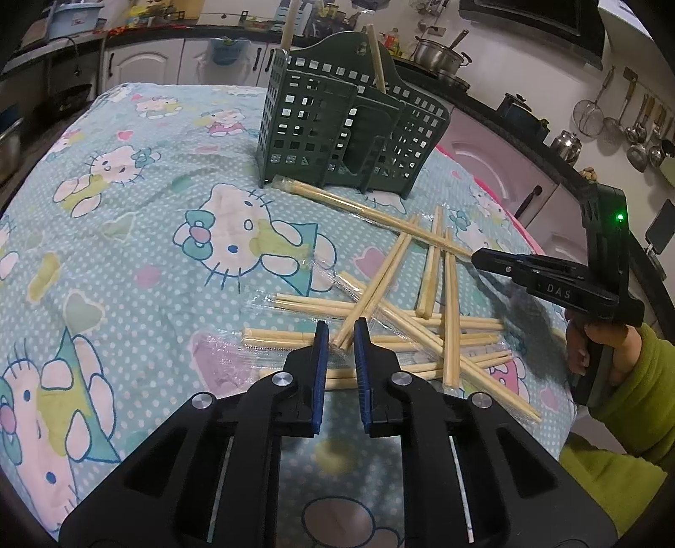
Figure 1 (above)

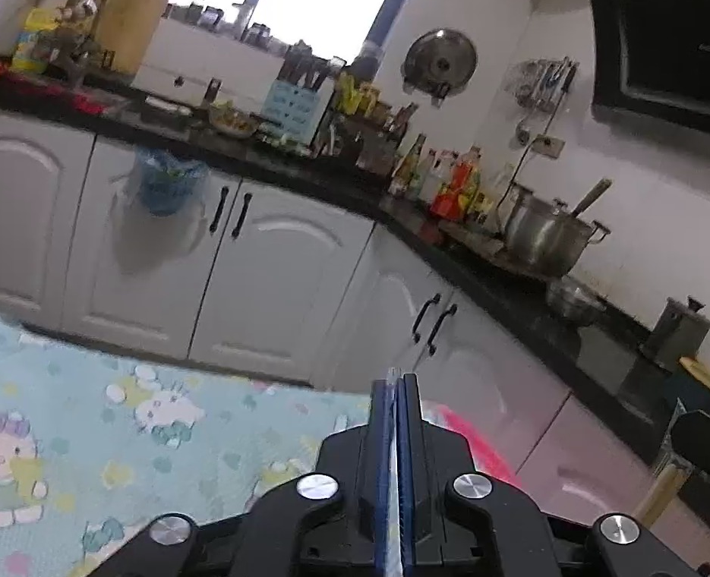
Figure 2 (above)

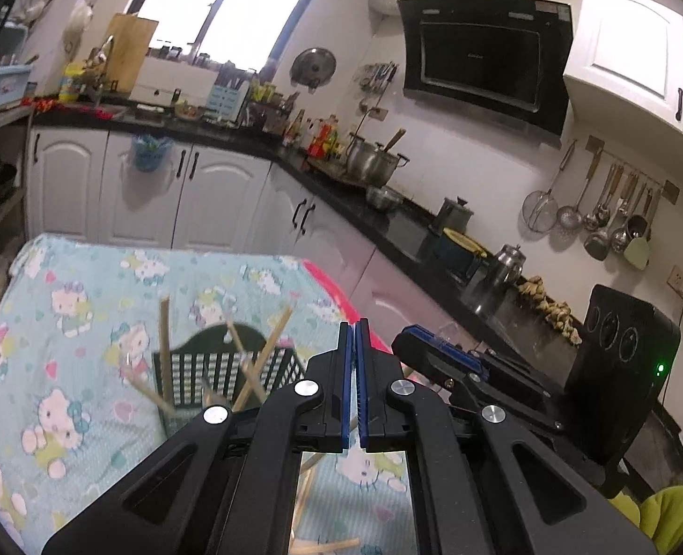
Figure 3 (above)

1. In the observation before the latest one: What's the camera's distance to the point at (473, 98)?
183.0 centimeters
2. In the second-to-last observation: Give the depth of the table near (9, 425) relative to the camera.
34.3 centimeters
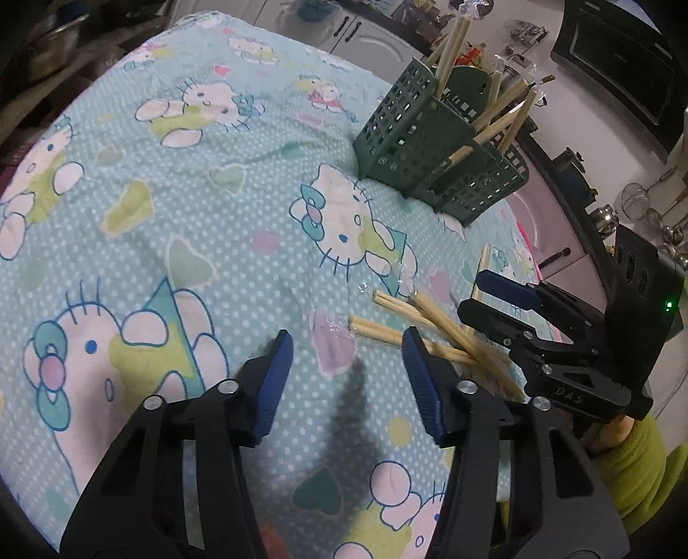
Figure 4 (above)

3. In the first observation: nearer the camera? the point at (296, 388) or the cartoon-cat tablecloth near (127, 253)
The point at (296, 388)
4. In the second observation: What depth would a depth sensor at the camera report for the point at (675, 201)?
106.7 centimeters
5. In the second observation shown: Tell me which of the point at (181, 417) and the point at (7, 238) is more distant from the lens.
The point at (7, 238)
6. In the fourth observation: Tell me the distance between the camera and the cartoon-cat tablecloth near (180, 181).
13.7 centimeters
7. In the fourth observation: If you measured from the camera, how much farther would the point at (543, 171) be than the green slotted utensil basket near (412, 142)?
32.1 centimeters
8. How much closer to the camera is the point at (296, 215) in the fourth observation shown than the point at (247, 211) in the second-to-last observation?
122.6 centimeters
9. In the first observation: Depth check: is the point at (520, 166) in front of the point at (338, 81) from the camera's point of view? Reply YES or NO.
NO
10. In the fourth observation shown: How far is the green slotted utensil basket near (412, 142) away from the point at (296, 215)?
12.8 centimeters
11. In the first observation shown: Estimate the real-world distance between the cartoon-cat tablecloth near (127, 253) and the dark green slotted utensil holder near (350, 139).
21.5 centimeters
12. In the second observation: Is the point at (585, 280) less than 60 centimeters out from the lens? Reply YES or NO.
NO
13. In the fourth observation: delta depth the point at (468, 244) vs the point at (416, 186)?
4.3 centimeters
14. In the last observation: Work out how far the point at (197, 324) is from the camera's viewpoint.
11.1 centimeters
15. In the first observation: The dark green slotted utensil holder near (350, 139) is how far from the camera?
23.1 centimeters
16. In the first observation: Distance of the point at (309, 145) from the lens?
20.9 centimeters
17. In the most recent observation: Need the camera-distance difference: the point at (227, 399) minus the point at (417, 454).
-6.6 centimeters
